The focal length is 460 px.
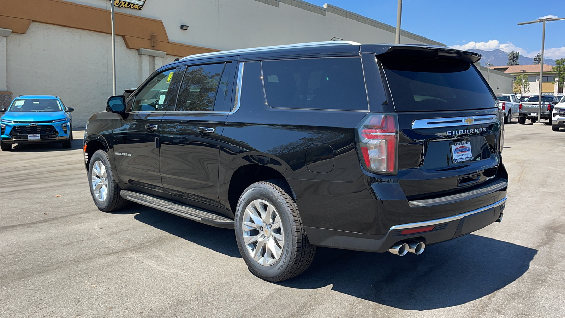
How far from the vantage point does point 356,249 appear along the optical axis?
345cm

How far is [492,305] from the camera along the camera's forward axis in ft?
11.5

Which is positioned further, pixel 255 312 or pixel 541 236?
pixel 541 236

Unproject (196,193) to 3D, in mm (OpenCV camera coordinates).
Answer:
(-898, 362, 4734)

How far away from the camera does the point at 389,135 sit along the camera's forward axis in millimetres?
3295

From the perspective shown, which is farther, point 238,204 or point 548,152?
point 548,152

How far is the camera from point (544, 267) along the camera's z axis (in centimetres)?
433

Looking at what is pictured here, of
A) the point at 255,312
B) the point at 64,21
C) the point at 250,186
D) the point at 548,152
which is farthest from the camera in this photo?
the point at 64,21

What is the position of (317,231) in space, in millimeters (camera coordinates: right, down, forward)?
(281, 575, 3607)

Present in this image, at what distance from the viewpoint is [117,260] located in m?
4.45

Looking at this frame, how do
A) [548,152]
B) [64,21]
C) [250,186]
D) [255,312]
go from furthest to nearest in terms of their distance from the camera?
1. [64,21]
2. [548,152]
3. [250,186]
4. [255,312]

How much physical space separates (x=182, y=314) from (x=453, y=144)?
248 centimetres

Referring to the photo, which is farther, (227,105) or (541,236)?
(541,236)

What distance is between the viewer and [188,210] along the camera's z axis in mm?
4758

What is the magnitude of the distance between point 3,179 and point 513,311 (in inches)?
364

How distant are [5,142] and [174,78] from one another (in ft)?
36.1

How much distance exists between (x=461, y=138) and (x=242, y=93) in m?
2.03

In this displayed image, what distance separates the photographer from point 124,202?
627 cm

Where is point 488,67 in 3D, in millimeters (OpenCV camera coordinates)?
(28725, -12775, 63438)

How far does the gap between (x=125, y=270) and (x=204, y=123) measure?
1.59 m

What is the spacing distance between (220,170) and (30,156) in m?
10.7

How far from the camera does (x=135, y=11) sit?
23984 millimetres

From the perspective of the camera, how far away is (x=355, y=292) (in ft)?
12.4
